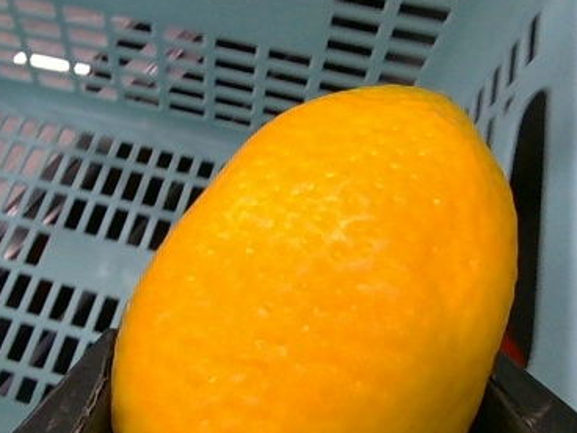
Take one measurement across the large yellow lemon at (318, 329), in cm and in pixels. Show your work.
Actual size ≈ 4.6 cm
Endpoints: (156, 255), (479, 404)
Apparent size = √((479 − 156)² + (404 − 255)²) = 356 px
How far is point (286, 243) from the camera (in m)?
0.07
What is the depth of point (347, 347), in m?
0.07
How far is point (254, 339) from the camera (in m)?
0.07
